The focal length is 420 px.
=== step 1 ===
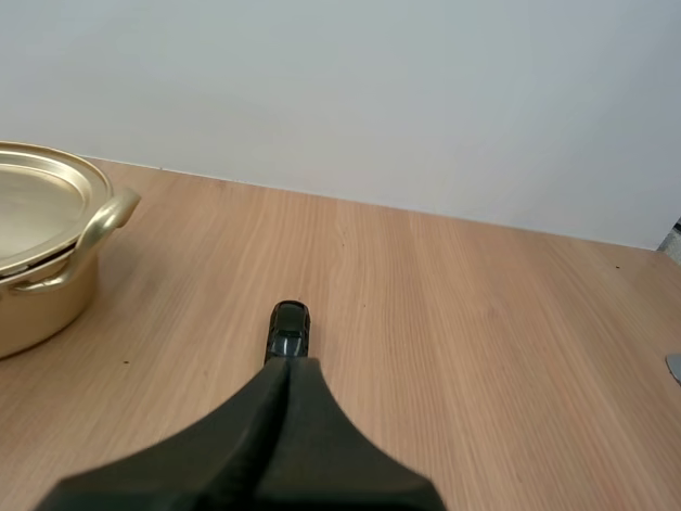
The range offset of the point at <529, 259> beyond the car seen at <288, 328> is 7 inches.
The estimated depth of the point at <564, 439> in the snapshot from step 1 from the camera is 10 inches.
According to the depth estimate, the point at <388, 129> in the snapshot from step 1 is 17 inches from the camera.
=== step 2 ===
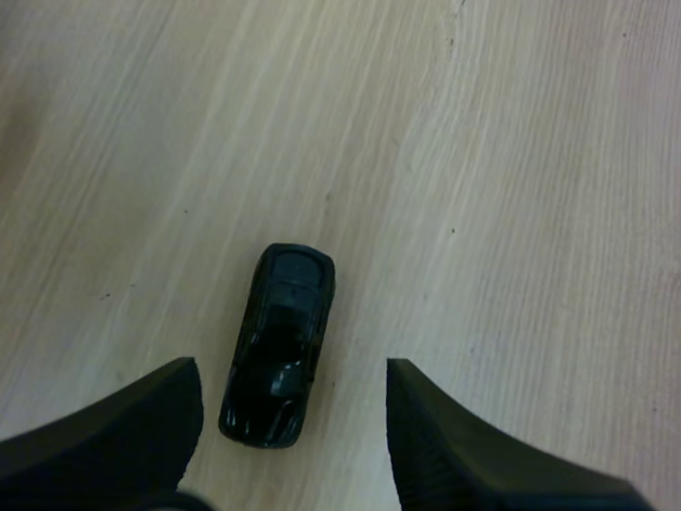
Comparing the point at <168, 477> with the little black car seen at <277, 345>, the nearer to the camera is the point at <168, 477>.
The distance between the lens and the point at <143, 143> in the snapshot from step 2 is 6 inches.
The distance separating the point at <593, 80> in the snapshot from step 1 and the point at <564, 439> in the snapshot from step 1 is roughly 13 inches.
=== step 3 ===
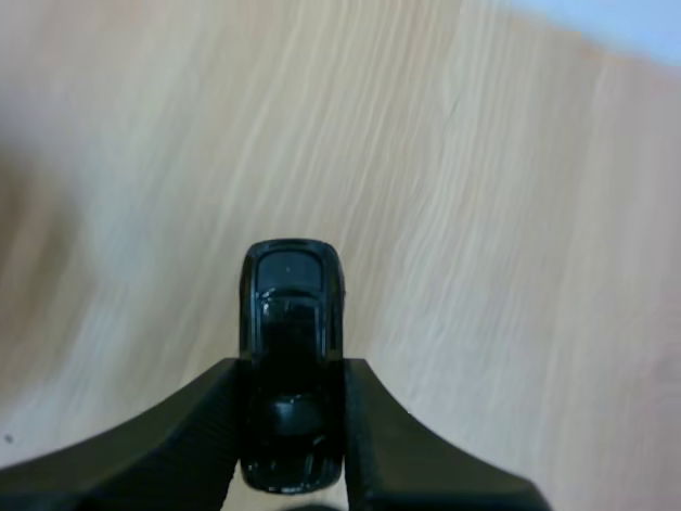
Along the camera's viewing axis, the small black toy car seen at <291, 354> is 4 inches out.
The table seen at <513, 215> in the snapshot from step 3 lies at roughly 8 inches from the camera.
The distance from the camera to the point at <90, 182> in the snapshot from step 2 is 6 inches.
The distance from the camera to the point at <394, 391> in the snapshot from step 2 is 4 inches.
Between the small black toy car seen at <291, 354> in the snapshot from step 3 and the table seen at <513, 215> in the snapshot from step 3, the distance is 6 inches.
